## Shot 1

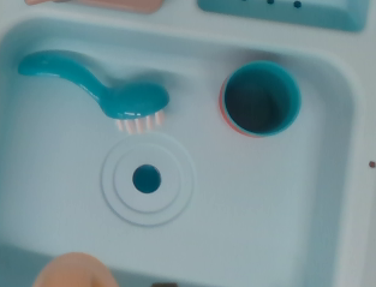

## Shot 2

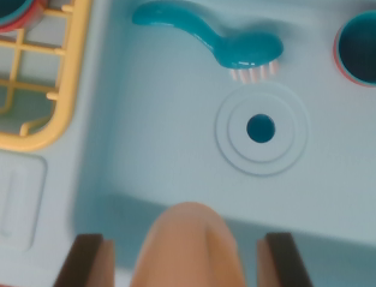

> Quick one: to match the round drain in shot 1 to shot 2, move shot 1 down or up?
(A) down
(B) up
B
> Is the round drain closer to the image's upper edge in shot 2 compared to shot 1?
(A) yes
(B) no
A
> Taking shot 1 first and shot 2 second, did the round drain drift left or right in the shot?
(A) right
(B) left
A
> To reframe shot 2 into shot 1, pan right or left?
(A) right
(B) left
A
